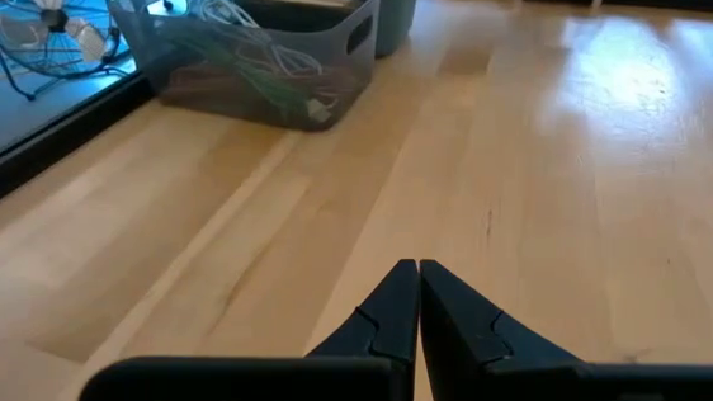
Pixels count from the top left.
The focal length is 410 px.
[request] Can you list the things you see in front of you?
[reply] I see a see-through bin with cables in it, part of another container behind it, a wooden surface, some wires at the top left, and my black gripper fingers.
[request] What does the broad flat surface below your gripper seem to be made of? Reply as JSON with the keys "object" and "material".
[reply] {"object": "flat surface", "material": "wood"}
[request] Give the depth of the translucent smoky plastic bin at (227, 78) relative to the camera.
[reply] 33 centimetres
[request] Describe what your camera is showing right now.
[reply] My black gripper is over a mostly clear, shiny light-wood surface, with a container of cables near the top left and a dark-framed edge with more wires beyond it.
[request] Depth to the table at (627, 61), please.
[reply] 42 centimetres
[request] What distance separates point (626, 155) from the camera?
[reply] 30 centimetres
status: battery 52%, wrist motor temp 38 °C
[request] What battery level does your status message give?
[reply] 52%
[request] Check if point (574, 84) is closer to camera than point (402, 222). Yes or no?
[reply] no
